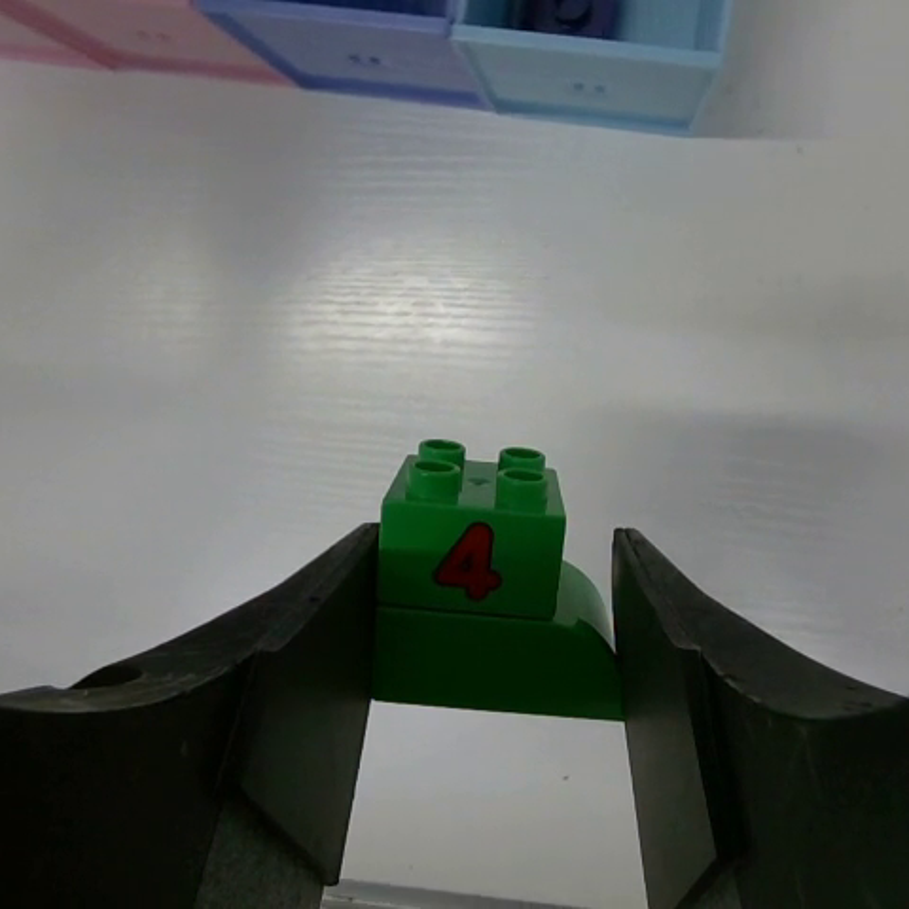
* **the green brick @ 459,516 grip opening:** 1.2 inches
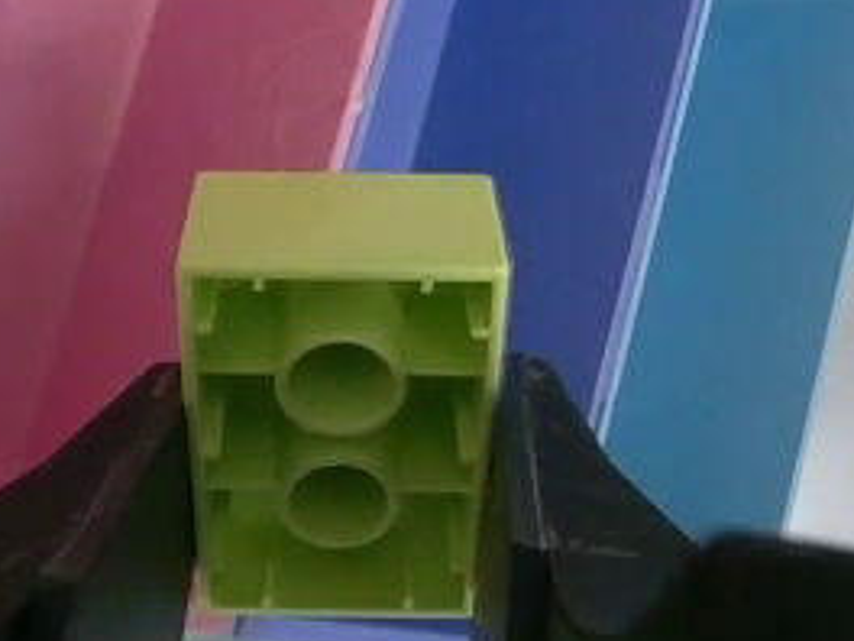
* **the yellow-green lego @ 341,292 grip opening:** 1.3 inches
